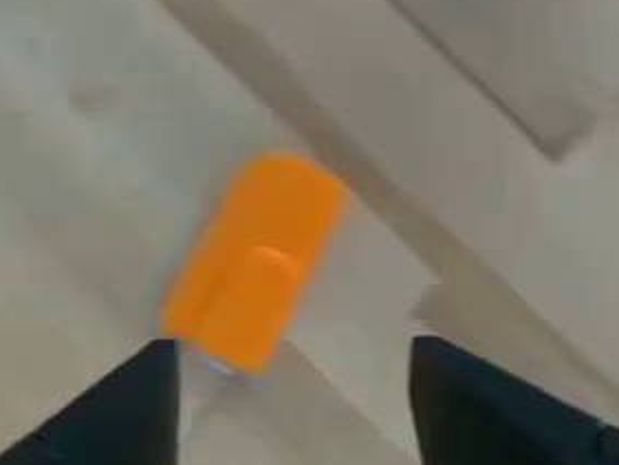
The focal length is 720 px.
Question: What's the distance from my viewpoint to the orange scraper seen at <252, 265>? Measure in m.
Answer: ~0.201 m.

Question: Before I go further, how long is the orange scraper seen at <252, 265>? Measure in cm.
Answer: ~6.1 cm.

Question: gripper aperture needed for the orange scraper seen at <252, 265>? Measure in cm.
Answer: ~3.2 cm.

